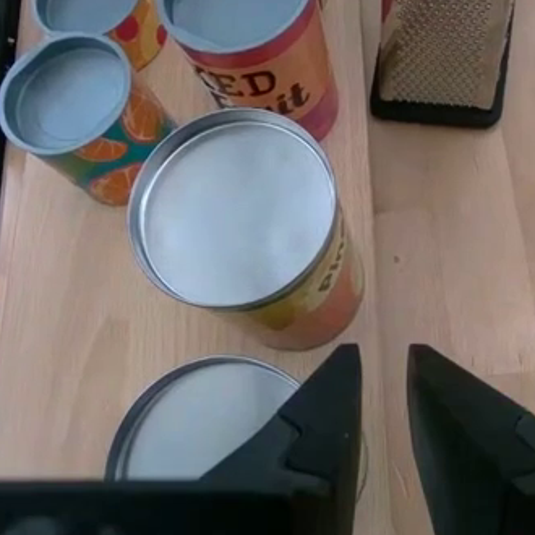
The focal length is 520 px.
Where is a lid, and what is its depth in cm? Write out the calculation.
Pixel: (67, 85)
Edges: (2, 124), (126, 62)
Span in the image = sqrt((126 - 2)**2 + (124 - 62)**2) = 139 px
Real span ~ 6.2 cm
Distance from the camera = focal length * real span / span in the image = 520 * 6.2 / 139 = 23.2 cm
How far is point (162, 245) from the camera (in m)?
0.17
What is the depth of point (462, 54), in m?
0.27
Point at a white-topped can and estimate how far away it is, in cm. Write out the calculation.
Pixel: (239, 235)
Edges: (213, 310), (304, 131)
Span in the image = sqrt((304 - 213)**2 + (310 - 131)**2) = 201 px
Real span ~ 6.4 cm
Distance from the camera = focal length * real span / span in the image = 520 * 6.4 / 201 = 16.6 cm
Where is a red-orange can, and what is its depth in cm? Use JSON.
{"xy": [247, 33], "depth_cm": 20.6}
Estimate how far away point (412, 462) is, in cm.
26.9
